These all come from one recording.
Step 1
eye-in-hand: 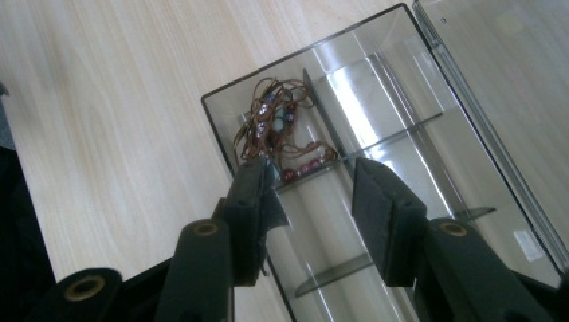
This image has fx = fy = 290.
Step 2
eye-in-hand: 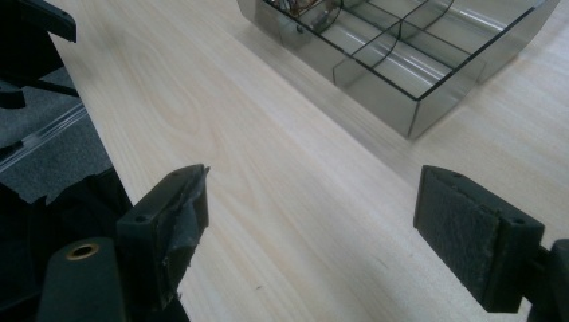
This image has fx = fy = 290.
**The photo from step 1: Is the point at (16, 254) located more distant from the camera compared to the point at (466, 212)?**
yes

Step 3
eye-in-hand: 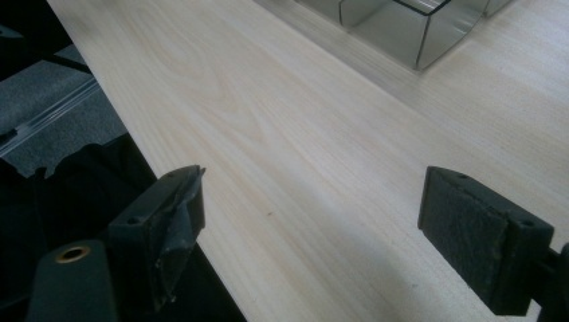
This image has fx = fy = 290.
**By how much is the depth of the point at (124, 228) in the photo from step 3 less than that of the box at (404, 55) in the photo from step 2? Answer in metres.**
0.145

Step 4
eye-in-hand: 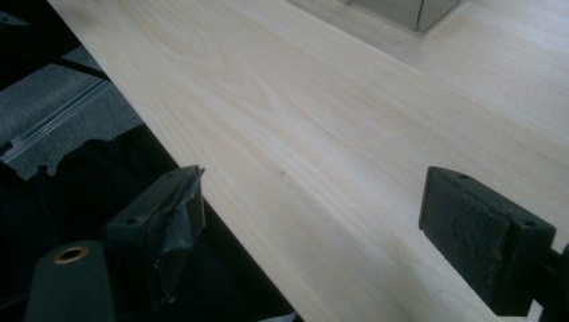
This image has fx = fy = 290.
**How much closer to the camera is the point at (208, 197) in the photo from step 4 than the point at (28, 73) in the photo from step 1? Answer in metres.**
0.072

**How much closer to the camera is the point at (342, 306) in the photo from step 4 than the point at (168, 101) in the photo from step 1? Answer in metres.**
0.093

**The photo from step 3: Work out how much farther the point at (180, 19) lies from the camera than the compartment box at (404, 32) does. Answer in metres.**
0.097

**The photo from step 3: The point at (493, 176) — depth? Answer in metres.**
0.141

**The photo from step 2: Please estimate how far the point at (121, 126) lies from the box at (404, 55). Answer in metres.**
0.223

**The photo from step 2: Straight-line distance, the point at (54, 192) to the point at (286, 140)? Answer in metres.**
1.195

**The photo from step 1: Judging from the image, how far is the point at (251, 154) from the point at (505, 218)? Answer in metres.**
0.159

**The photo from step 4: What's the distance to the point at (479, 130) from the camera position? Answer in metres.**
0.143

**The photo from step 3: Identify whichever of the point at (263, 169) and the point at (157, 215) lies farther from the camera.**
point at (263, 169)

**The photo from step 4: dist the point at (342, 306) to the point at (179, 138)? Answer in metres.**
0.130

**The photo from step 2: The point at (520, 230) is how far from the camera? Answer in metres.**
0.062

